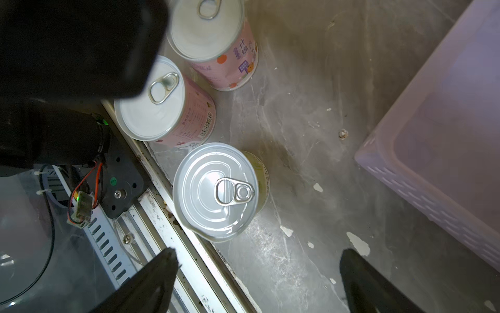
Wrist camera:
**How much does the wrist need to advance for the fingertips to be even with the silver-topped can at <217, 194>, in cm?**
5.2 cm

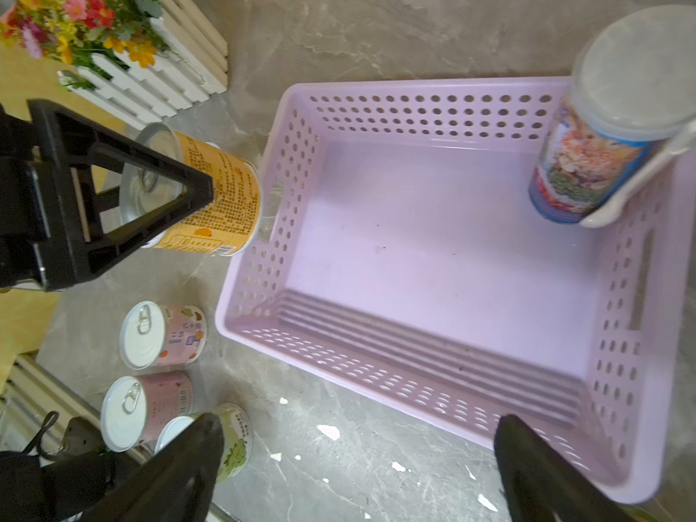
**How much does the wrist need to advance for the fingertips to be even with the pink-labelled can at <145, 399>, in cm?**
16.5 cm

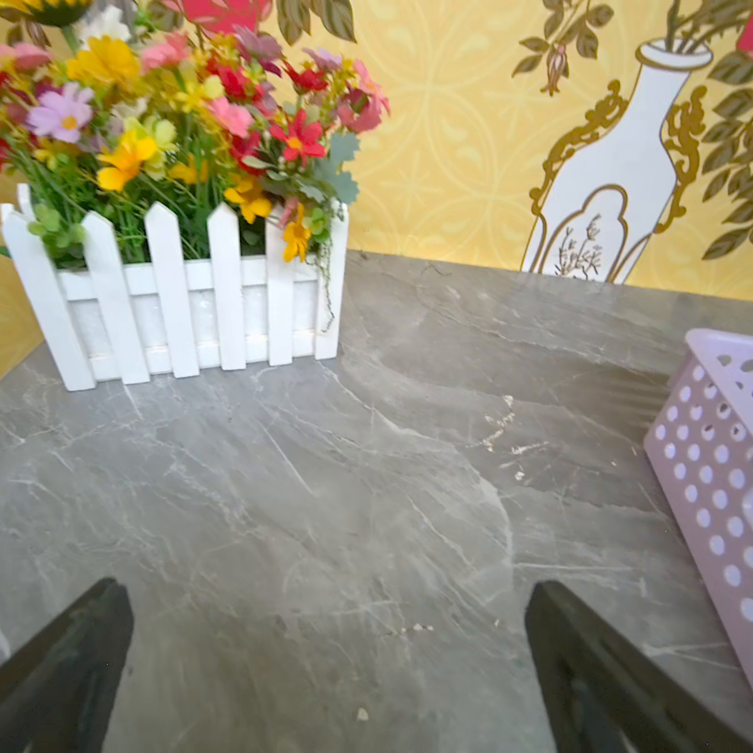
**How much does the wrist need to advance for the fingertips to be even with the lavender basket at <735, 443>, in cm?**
10.6 cm

